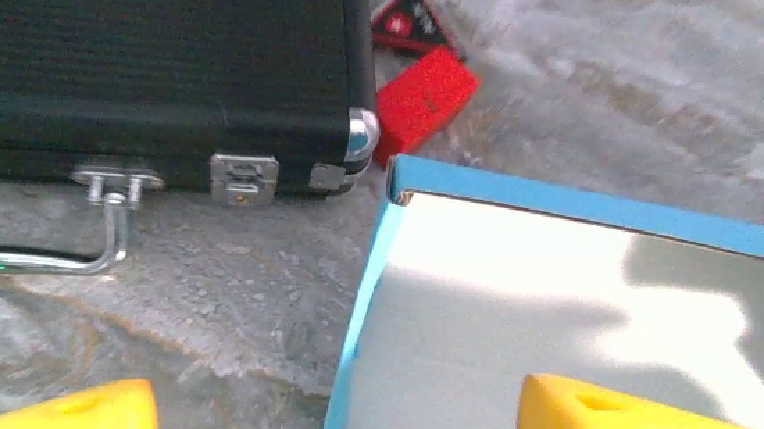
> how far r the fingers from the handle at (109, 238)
approximately 15.8 cm
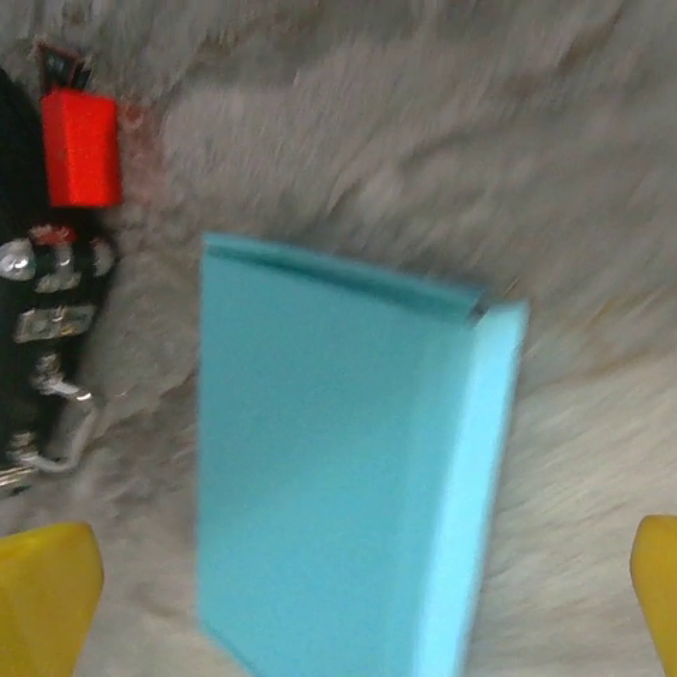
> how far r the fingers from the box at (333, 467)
approximately 10.6 cm
